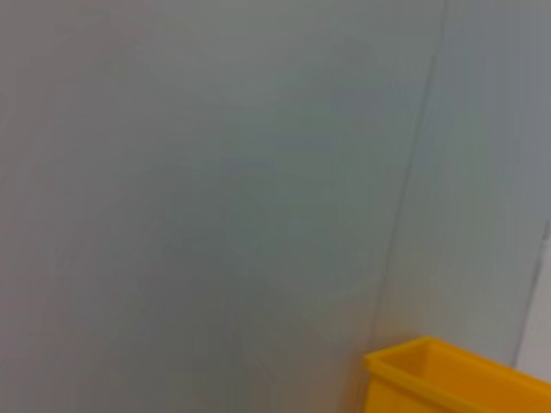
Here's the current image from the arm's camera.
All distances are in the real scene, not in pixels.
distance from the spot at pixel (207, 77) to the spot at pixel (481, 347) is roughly 56 centimetres
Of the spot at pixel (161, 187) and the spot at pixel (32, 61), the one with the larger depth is the spot at pixel (161, 187).
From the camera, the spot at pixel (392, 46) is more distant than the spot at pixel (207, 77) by 12 centimetres.
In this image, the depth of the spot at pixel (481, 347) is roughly 70 centimetres.
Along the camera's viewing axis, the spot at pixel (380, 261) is 49 centimetres out.
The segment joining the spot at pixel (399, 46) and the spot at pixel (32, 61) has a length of 30 centimetres.
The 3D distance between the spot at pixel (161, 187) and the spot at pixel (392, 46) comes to 24 centimetres.
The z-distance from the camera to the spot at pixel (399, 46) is 44 centimetres.
